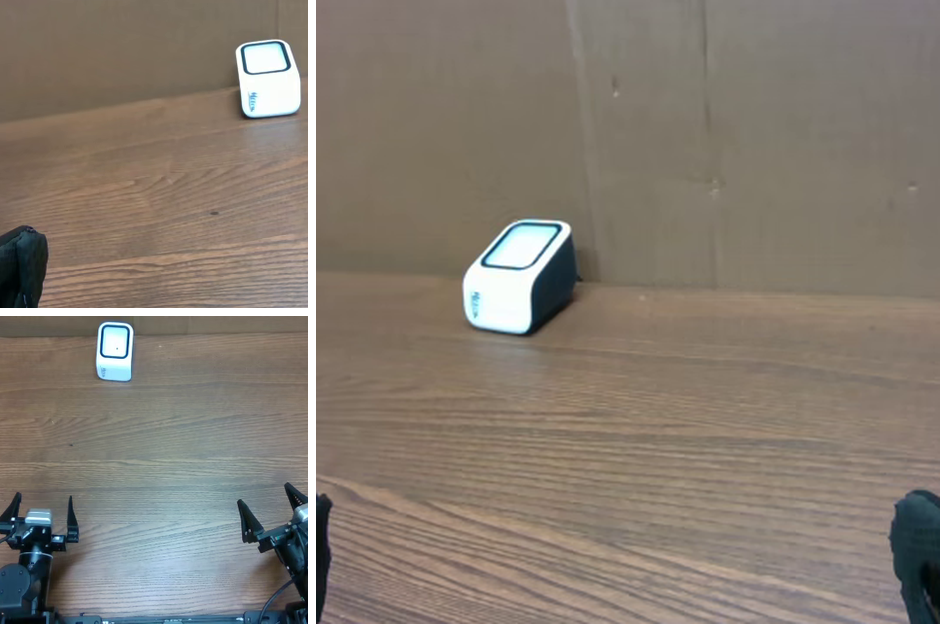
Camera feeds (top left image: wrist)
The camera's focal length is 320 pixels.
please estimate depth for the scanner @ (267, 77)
Around 479 millimetres.
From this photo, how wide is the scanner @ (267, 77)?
Around 90 millimetres.
